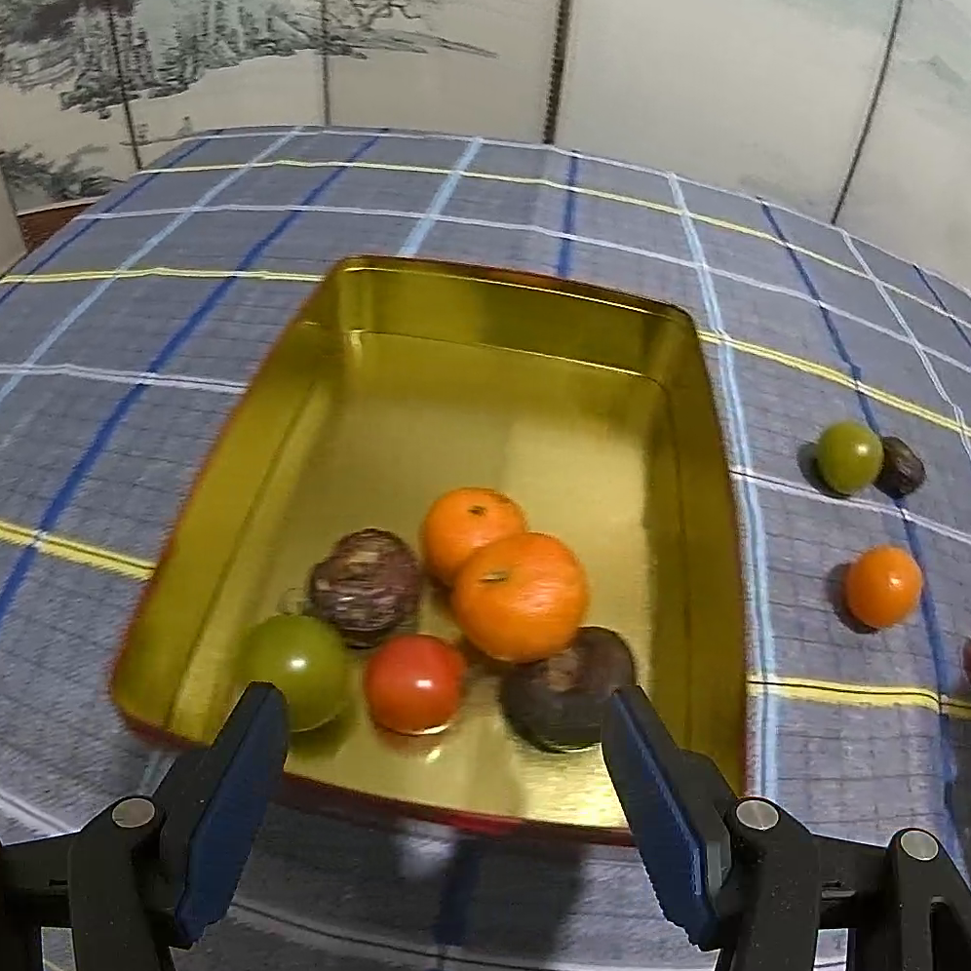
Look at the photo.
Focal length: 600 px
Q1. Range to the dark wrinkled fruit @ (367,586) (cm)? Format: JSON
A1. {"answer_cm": 19.2}

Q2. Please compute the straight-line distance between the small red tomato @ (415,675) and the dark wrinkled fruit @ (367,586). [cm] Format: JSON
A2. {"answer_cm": 3.6}

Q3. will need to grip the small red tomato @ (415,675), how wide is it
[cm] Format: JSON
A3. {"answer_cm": 2.9}

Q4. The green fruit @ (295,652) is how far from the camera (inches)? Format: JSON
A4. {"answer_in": 6.6}

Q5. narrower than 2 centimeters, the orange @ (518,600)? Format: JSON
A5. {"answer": false}

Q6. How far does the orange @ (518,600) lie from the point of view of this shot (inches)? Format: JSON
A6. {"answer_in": 6.6}

